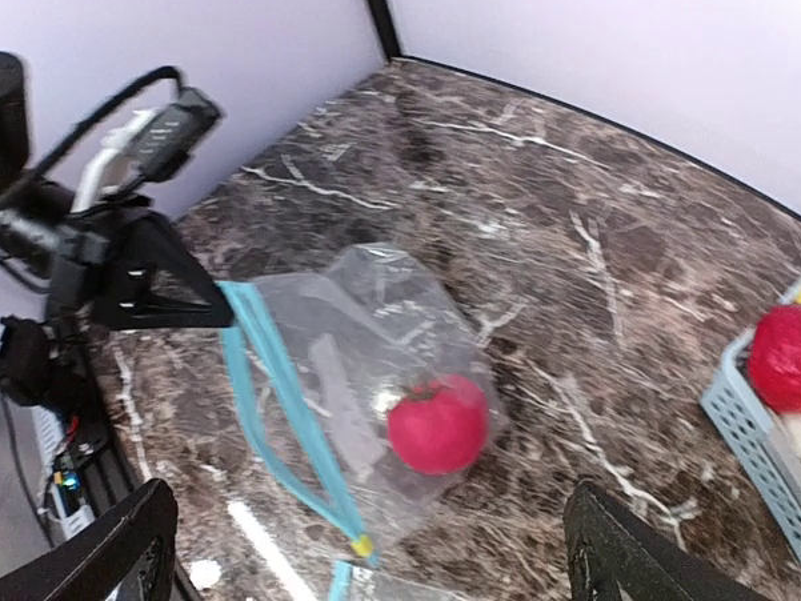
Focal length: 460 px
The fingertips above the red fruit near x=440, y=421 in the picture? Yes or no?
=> no
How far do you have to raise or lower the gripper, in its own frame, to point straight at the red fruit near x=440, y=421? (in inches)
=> down: 4.9
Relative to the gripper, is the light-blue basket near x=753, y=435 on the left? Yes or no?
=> no
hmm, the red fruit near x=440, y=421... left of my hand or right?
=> right
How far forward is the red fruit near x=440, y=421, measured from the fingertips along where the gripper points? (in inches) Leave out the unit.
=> 6.5
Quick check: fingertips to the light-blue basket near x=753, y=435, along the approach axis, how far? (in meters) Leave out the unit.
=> 0.103
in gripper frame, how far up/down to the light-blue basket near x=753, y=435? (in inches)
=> down: 4.4
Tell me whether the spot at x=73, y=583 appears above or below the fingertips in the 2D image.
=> below
